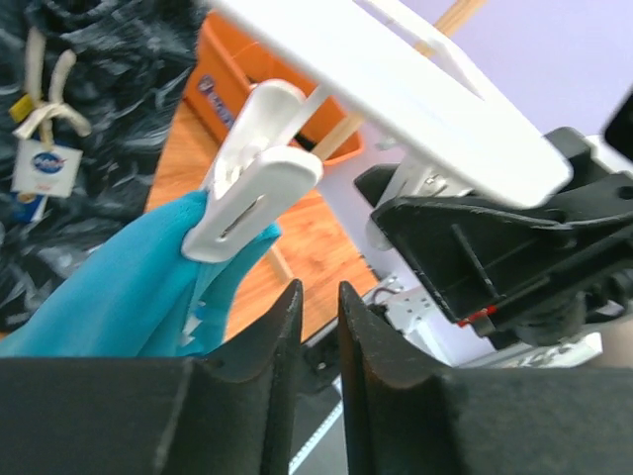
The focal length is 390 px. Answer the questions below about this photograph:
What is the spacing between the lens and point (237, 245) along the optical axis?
0.109 metres

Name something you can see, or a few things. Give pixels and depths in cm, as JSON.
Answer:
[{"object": "teal sock", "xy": [120, 287], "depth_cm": 11.5}]

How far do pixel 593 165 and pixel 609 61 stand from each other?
0.653 meters

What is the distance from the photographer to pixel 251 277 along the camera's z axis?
2.243ft

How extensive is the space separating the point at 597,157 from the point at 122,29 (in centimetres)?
38.6

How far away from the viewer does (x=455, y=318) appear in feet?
0.581

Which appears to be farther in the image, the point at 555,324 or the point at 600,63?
the point at 600,63

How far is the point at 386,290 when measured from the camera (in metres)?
0.889

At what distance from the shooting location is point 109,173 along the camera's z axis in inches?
18.21

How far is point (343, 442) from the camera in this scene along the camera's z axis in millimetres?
631

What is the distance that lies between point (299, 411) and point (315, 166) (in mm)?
589

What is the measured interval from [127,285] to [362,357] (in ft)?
0.248

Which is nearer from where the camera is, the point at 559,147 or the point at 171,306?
the point at 171,306

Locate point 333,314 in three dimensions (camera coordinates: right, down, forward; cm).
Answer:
(2.1, 14.6, 76.5)

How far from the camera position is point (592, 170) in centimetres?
18.2

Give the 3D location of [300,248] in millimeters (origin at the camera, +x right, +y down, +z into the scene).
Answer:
(-48, 17, 803)

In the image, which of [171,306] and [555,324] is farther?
[555,324]

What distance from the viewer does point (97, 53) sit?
352 millimetres
